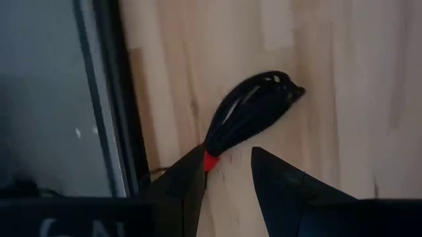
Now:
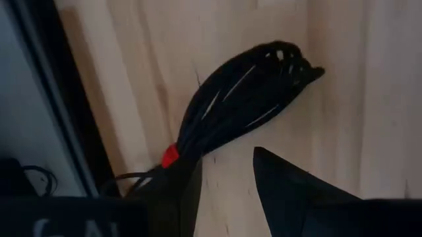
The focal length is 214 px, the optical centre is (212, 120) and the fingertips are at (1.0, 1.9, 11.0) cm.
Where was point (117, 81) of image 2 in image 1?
[161, 96]
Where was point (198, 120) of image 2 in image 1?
[219, 125]
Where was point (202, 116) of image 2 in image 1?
[222, 123]
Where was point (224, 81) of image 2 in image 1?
[239, 95]
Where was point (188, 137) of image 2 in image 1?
[211, 139]
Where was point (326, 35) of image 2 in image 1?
[307, 68]
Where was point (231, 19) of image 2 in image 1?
[245, 55]
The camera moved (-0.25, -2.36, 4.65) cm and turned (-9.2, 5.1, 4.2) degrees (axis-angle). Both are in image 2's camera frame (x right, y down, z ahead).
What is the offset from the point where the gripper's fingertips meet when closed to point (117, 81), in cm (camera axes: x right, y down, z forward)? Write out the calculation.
In image 1: (161, 96)
Lens distortion: small, but the parallax is too slight for a reliable depth
Depth by eye ≈ 14.2 cm
Right of the camera = (x - centre x) · depth / focal length = (117 - 212) · 14.2 / 214 = -6.3 cm
Down from the camera = (y - centre y) · depth / focal length = (81 - 120) · 14.2 / 214 = -2.6 cm
Offset = (right, down, depth) - fingertips = (-6.3, -2.6, 14.2) - (1.0, 1.9, 11.0) = (-7.3, -4.5, 3.2) cm
Would the fingertips close on that exact spot? no
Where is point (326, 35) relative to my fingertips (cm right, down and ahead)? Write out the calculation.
In image 1: (307, 68)
Lens distortion: small
Without the rotation = (307, 68) rotated by (9.2, -5.1, -4.2) degrees = (284, 26)
Parallax in x = 284 - 326 = -42 px
Pixels from centre = 284 - 212 = 72 px
Depth = (focal length · move right - pixels from centre · move ahead) / parallax = (214 · (-0.25) - 72 · 4.65) / (-42) = (-53.5 - 334.8) / (-42) = -388.3 / (-42) = 9.2 cm
Right of the camera = (x - centre x) · depth / focal length = (326 - 212) · 9.2 / 214 = 4.9 cm
Down from the camera = (y - centre y) · depth / focal length = (35 - 120) · 9.2 / 214 = -3.7 cm
Offset = (right, down, depth) - fingertips = (4.9, -3.7, 9.2) - (1.0, 1.9, 11.0) = (3.9, -5.6, -1.8) cm
Would the fingertips close on that exact spot? no
